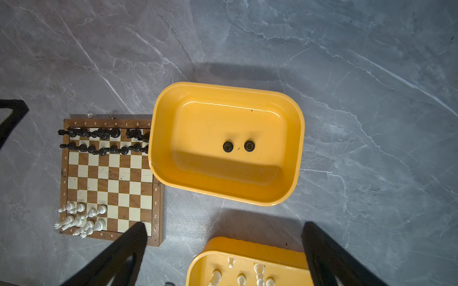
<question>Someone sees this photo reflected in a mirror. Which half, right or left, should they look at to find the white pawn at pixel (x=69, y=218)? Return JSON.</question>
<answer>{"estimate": "right"}</answer>
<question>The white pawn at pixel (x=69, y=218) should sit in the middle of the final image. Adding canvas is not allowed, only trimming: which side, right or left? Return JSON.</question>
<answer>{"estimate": "right"}</answer>
